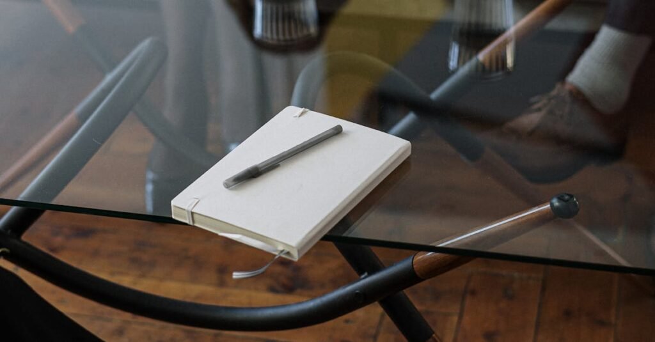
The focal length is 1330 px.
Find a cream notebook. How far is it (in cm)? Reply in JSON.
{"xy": [291, 183], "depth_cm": 134.5}
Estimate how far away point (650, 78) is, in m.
1.72
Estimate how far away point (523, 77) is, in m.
1.66
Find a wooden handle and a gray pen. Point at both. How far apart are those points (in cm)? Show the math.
Wooden handle: pixel (493, 234), depth ≈ 131.4 cm
Gray pen: pixel (279, 158), depth ≈ 137.7 cm
Difference in the image plane ≈ 22.7 cm
Depth difference = 137.7 − 131.4 = 6.3 cm
Straight-line distance = √(difference in the image plane² + depth difference²) = √(22.7² + 6.3²) = 23.6 cm
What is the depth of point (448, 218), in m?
1.34
